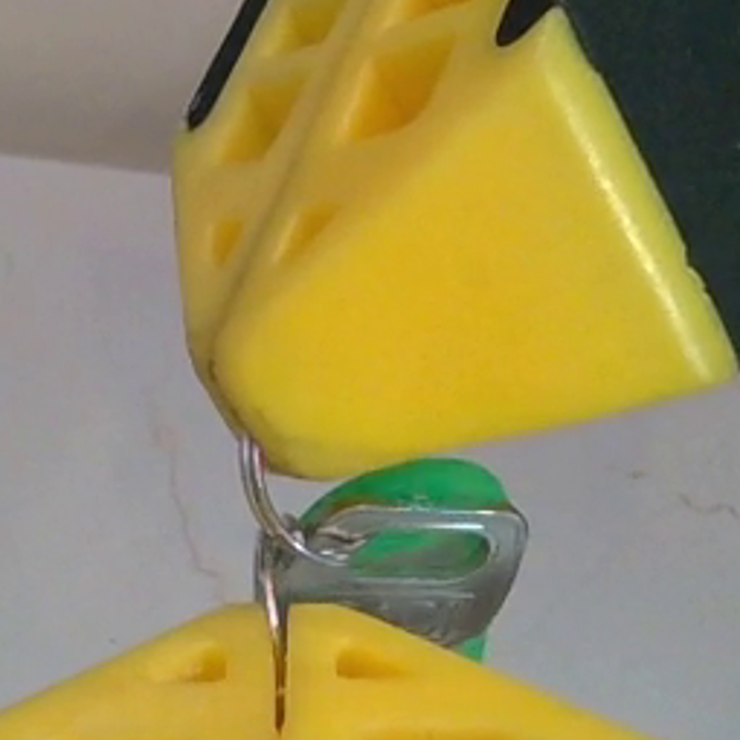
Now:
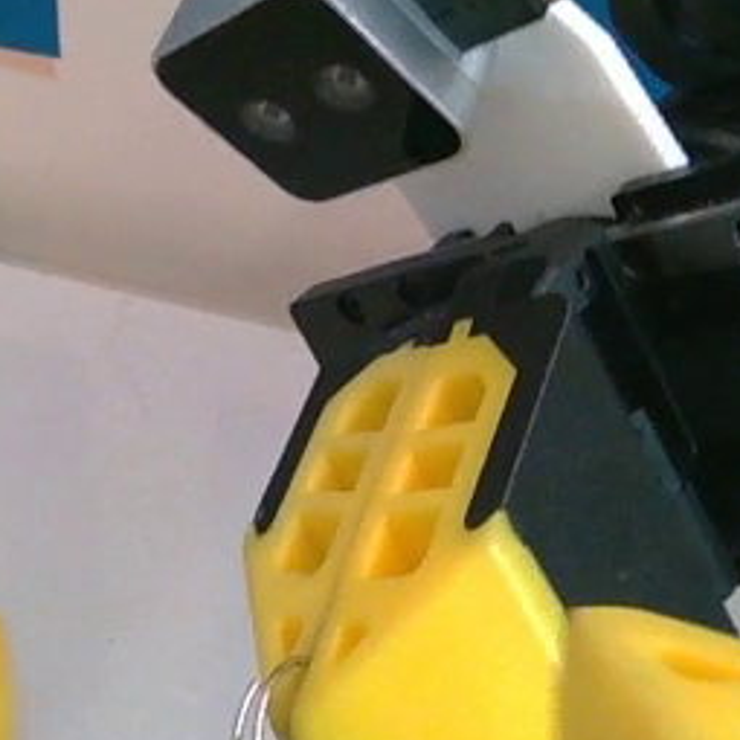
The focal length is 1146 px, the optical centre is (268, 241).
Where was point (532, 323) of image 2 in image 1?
moved
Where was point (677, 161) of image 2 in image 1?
moved
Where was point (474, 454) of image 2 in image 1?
moved
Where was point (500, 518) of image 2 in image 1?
moved
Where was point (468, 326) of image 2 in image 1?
moved
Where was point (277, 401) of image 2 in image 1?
[151, 243]
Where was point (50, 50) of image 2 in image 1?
out of view
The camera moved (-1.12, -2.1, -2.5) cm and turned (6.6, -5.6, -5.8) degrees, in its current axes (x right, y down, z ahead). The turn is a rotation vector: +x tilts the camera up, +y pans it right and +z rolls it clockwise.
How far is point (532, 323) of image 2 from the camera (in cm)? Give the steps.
In image 1: it moved, so can't triangulate
Estimated depth ≈ 16.3 cm
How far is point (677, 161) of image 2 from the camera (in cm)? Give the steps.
In image 1: it moved, so can't triangulate
Estimated depth ≈ 18.5 cm
